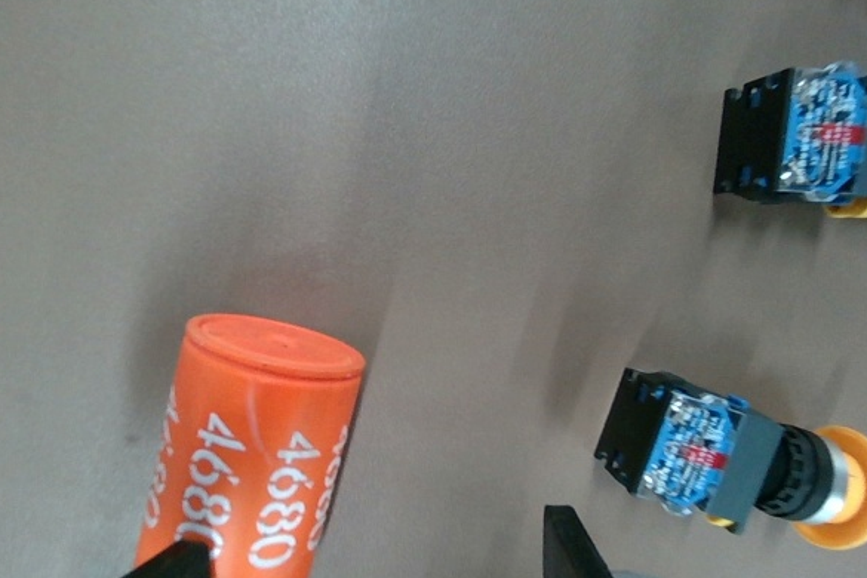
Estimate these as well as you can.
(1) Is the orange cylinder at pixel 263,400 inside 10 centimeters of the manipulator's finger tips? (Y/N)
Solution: Y.
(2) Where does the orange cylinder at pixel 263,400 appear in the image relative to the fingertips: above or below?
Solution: Above.
